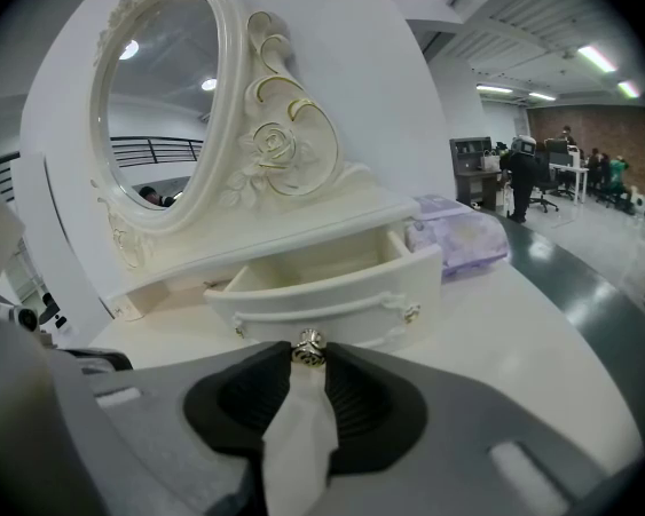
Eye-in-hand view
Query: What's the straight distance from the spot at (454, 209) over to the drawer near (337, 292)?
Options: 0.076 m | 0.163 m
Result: 0.163 m
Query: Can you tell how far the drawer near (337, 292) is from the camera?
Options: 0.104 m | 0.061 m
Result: 0.104 m
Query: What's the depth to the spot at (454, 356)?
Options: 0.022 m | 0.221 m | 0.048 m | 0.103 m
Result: 0.103 m
